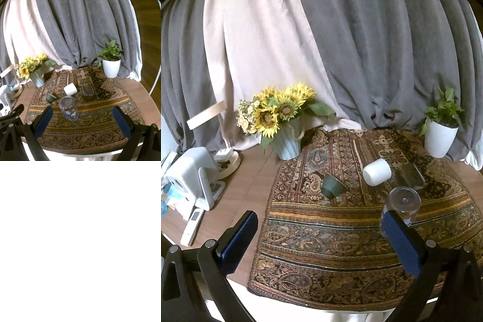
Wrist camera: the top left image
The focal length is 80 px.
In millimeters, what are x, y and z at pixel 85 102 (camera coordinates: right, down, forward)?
(29, 123, 409)

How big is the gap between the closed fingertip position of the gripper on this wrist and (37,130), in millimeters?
84

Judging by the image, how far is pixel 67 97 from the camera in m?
0.295

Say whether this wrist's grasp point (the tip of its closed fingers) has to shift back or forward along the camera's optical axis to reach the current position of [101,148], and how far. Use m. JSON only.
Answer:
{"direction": "forward", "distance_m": 0.070}

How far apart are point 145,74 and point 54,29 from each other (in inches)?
28.61

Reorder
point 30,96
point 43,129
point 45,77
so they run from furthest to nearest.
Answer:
point 45,77 > point 30,96 > point 43,129

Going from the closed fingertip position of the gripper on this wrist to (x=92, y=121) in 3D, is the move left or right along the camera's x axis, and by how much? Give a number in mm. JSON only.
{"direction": "right", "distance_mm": 49}

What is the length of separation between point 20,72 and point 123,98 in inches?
28.37

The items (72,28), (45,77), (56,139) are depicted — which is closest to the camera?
(56,139)

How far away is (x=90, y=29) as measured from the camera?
1.628 ft

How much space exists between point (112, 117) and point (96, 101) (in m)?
0.128

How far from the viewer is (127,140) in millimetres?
194

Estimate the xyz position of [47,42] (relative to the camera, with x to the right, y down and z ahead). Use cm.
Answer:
(-28.9, -33.8, 56.7)

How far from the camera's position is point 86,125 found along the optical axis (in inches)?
11.85

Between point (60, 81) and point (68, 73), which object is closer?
point (60, 81)

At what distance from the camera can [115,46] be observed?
47.0cm

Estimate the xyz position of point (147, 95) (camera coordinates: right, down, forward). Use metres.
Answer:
(0.440, 0.091, 0.354)

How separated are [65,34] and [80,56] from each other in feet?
0.753

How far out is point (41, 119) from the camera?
0.247ft

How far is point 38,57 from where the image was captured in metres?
0.507

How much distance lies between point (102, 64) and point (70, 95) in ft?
1.306

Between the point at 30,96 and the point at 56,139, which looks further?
the point at 30,96

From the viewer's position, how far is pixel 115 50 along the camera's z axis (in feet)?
1.488

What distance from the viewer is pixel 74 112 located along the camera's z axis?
0.284m

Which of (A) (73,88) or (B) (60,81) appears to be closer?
(A) (73,88)

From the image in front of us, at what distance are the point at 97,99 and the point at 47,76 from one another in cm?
52.9

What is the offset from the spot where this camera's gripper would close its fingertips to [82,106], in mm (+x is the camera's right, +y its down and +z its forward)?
(3, 96, 263)
